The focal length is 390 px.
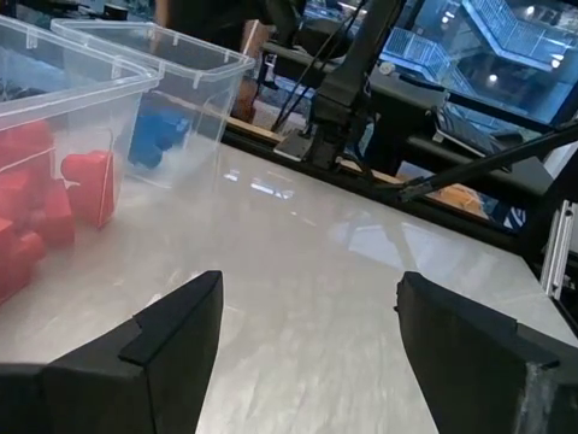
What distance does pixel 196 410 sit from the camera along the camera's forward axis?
0.272ft

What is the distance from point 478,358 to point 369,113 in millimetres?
626

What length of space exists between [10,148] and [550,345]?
25.3cm

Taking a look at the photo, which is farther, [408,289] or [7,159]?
[7,159]

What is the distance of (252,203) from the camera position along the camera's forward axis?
1.665 ft

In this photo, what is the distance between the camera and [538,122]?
3295 mm

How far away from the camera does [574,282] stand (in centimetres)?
65.2

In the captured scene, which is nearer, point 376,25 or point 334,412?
point 334,412

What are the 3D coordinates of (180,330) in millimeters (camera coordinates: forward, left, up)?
(70, 20, -21)

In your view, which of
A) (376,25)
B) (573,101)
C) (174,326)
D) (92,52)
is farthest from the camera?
(573,101)

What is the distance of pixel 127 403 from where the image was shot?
5.1 cm

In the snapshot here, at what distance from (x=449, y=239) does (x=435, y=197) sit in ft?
0.393

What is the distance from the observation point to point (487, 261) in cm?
59.1

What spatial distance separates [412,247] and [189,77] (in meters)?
0.361

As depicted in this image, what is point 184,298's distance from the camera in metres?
0.083

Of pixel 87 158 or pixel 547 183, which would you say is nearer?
pixel 87 158

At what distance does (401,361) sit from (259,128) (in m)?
0.525

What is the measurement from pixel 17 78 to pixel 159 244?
208 millimetres

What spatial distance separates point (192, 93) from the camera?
406 mm

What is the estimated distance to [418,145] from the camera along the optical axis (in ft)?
3.010

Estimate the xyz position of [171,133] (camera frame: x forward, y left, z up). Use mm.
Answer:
(437, 134, 95)

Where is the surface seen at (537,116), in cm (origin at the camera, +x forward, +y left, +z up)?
(333.2, -203.2, 82.5)

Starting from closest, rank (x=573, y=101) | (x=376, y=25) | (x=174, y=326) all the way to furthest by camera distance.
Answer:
(x=174, y=326) < (x=376, y=25) < (x=573, y=101)
